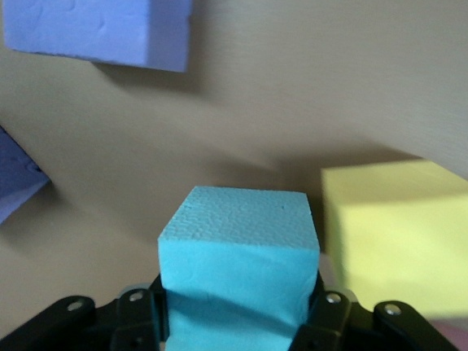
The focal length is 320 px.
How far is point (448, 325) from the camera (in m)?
0.219
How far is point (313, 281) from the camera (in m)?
0.119
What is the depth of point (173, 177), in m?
0.198
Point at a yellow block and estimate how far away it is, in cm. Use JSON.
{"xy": [409, 226], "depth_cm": 13.8}
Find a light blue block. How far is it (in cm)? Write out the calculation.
Pixel: (239, 251)
Edges: (160, 268), (317, 268)
Apparent size = 317 - 160 = 157 px
Real size ≈ 5.9 cm
Distance from the camera = focal length * real size / apparent size = 320 * 5.9 / 157 = 12.0 cm
